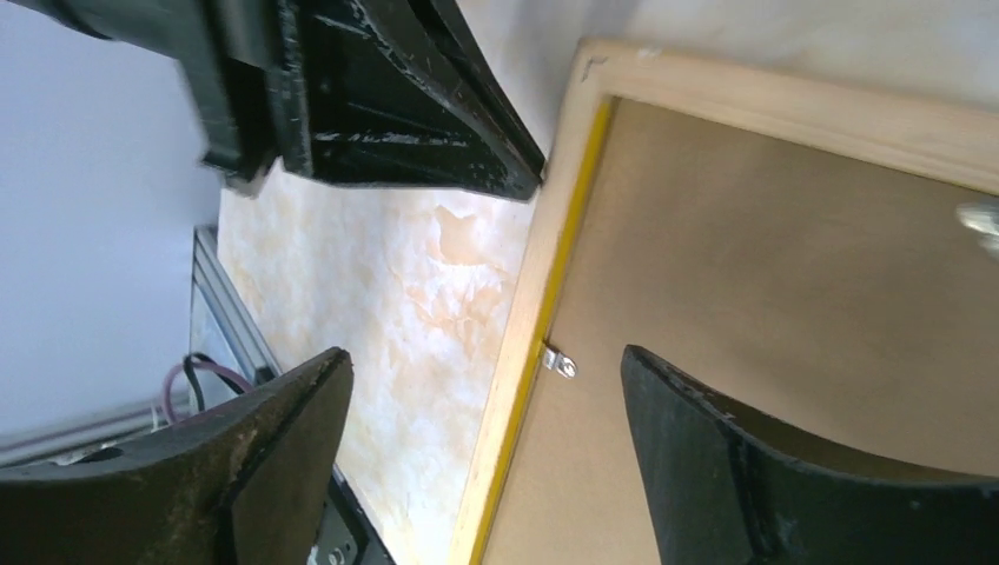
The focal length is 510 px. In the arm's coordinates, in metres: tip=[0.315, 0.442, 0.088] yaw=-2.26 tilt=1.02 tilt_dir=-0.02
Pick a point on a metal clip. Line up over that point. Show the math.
Metal clip: pixel (556, 361)
Going straight down, the gripper lands at: (599, 326)
Gap right in the image ≈ -0.020 m
Gap up in the image ≈ -0.018 m
Image right, in the arm's axes = (cos(yaw), sin(yaw)) = (cos(-2.26), sin(-2.26)) = (-0.636, -0.772)
Image up, in the arm's axes = (-sin(yaw), cos(yaw)) = (0.772, -0.636)
Move = gap right * image right + gap up * image up = -0.020 * (-0.636, -0.772) + (-0.018) * (0.772, -0.636) = (-0.001, 0.027) m
Target = tip + move = (0.315, 0.442) + (-0.001, 0.027) = (0.314, 0.469) m
Length of the move = sqrt((-0.001)^2 + 0.027^2) = 0.027 m
Lined up to begin with (within 0.02 m)? 0.027 >= 0.02, so no
